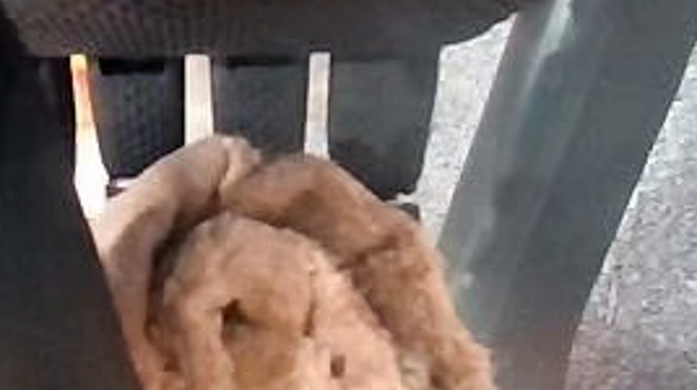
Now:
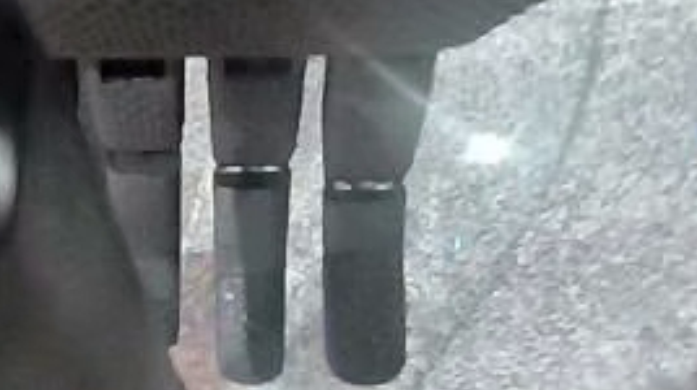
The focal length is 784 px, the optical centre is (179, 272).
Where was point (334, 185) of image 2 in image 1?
moved
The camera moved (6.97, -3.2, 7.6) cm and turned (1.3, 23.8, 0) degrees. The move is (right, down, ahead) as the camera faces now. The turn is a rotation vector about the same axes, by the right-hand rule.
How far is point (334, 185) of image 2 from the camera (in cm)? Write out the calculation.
Same point in image 1: it moved, so can't triangulate
Estimated depth ≈ 13.2 cm
